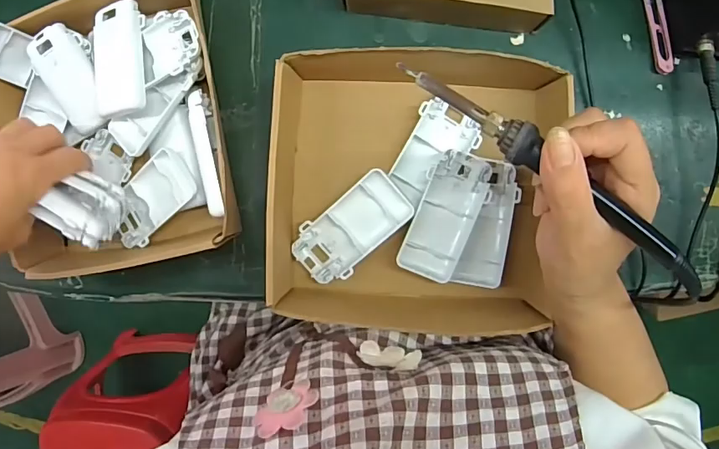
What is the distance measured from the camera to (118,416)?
29.82 inches

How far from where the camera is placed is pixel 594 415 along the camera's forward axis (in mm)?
269

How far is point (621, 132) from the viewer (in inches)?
9.32

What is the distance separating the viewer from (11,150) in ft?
0.963

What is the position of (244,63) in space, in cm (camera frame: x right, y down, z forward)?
(-9.2, -13.3, 40.2)

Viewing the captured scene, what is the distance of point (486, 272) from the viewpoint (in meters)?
0.398

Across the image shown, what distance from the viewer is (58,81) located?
13.76 inches

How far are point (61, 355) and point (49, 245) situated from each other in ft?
2.851

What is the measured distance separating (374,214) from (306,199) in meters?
0.059

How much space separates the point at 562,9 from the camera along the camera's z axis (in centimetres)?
40.4

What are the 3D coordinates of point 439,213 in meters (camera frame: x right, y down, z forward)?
(0.062, -0.008, 0.393)

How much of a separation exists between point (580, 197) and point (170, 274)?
32.6cm

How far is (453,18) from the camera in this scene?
0.386m

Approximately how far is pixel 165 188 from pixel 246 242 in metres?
0.081

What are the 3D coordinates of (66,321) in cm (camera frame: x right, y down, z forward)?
(-70.9, 25.5, 111.1)

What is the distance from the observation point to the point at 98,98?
0.347 m
